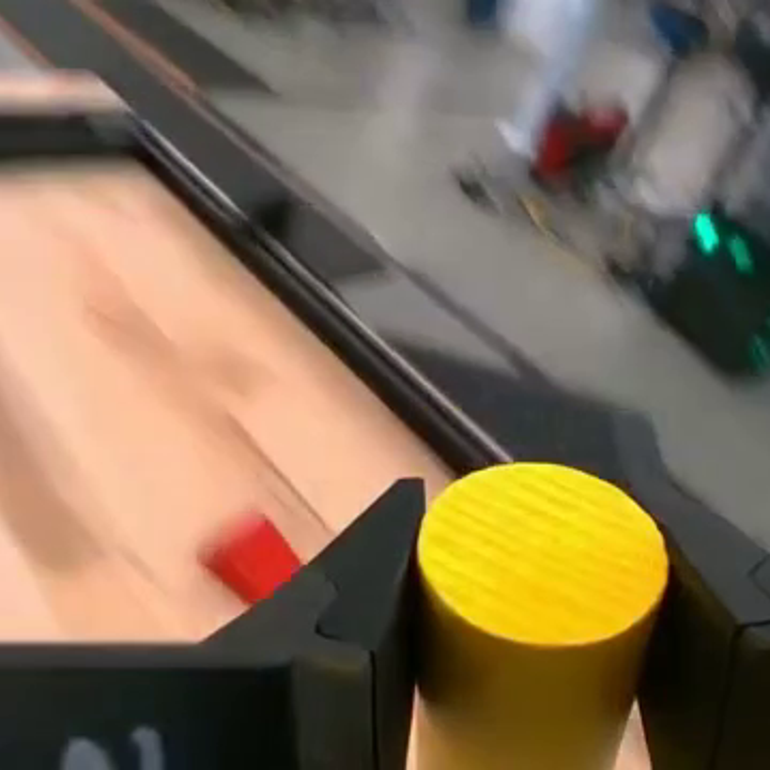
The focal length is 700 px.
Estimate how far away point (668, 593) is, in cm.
7.6
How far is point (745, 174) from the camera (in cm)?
333.8
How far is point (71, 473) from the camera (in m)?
0.34
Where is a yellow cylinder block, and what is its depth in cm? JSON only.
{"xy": [542, 576], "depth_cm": 7.6}
